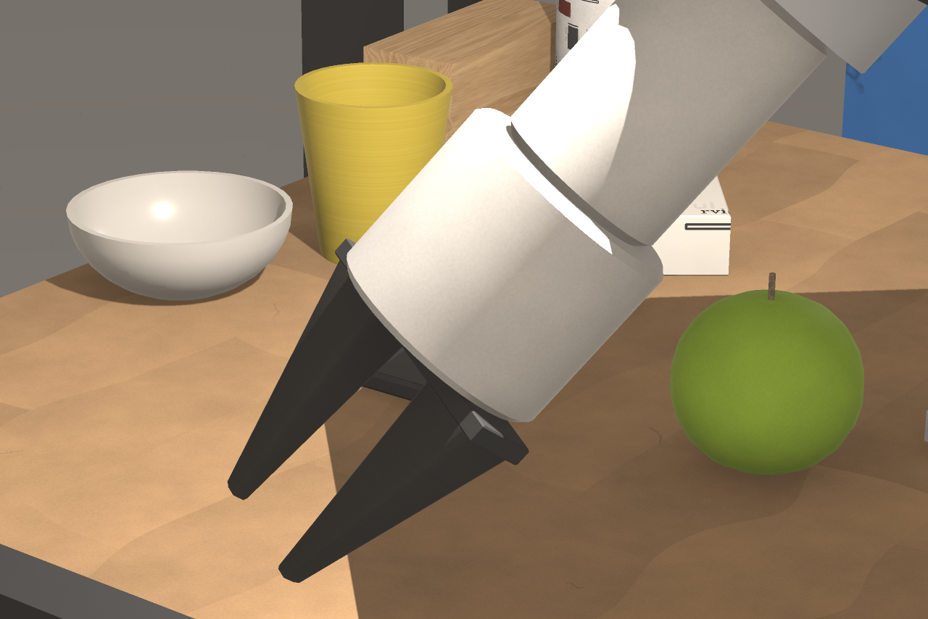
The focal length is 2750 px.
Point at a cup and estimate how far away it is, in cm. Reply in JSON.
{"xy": [367, 140], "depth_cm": 120.9}
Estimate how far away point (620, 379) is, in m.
1.124
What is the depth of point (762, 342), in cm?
100.4
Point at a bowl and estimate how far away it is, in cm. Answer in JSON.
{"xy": [180, 220], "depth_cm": 125.3}
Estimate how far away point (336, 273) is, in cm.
79.2
